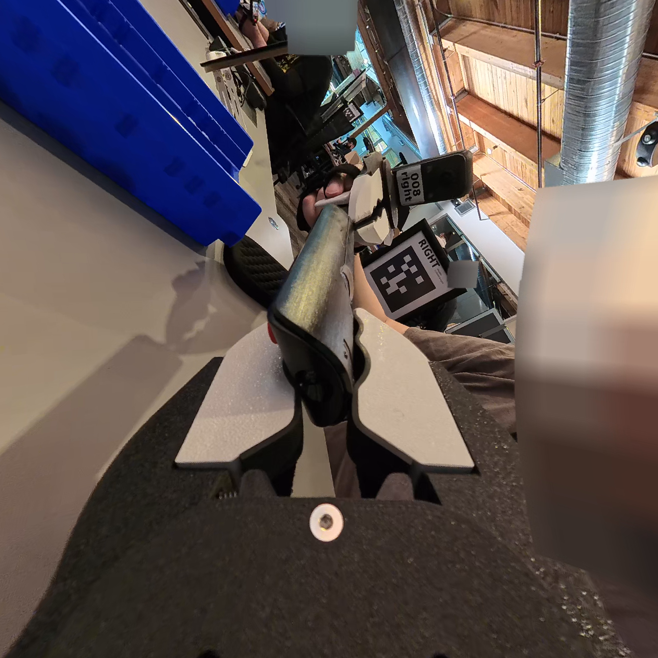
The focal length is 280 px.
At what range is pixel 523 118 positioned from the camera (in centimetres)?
432.5

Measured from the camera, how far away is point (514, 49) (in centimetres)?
340.7

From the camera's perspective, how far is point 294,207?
3.812 meters

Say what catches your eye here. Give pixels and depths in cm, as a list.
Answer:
- metal stapler (314, 284): 8.9 cm

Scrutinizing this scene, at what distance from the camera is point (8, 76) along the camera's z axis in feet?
0.725

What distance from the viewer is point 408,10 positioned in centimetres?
425.0

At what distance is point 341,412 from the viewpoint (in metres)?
0.086

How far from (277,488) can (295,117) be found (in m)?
2.086

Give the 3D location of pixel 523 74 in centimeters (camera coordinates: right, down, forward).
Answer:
(228.9, -300.0, 325.4)

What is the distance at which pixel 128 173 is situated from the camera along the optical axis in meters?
0.289

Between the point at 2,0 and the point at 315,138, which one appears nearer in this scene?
the point at 2,0

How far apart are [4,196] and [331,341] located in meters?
0.284

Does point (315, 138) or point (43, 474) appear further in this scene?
point (315, 138)

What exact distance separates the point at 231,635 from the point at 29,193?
1.050 ft

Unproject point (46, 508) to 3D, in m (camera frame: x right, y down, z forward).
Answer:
(-0.148, 0.094, 0.144)

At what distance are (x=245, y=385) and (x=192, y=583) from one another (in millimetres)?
47

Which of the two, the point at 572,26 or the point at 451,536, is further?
the point at 572,26

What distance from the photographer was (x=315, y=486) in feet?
1.081
